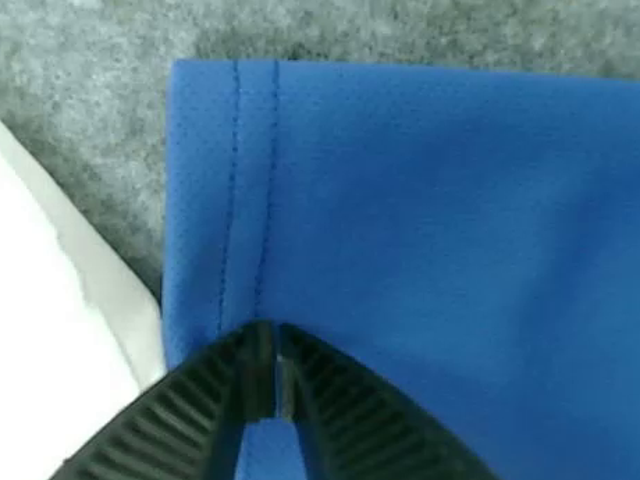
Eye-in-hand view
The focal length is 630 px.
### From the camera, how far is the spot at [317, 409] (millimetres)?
101 millimetres

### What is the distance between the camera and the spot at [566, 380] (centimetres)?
12.8 centimetres

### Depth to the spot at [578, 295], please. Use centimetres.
12.4 centimetres

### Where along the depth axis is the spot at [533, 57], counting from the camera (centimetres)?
12.2 centimetres

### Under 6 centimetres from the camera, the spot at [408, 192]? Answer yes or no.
No

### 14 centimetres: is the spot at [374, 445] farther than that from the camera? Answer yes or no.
No

